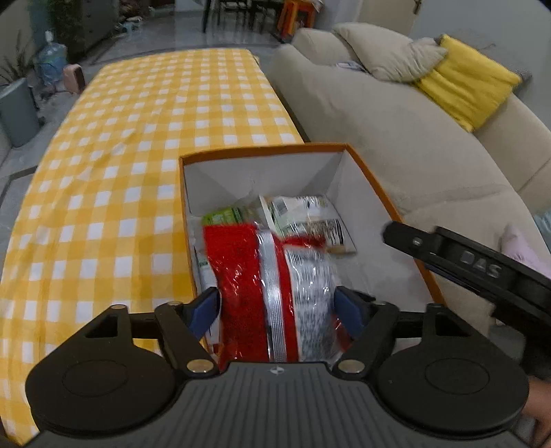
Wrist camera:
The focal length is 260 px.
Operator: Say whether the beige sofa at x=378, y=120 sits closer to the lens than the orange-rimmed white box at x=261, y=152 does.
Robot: No.
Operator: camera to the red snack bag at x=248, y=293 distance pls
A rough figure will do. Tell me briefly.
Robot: 136 millimeters or so.
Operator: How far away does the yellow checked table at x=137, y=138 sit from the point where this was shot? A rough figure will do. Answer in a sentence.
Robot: The camera is 422 millimeters from the yellow checked table at x=137, y=138.
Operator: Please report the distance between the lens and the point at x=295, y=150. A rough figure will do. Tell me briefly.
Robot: 296 millimeters.
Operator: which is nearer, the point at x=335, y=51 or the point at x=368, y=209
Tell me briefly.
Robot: Closer: the point at x=368, y=209
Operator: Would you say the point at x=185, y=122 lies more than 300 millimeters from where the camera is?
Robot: Yes.
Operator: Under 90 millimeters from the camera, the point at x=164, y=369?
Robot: Yes.
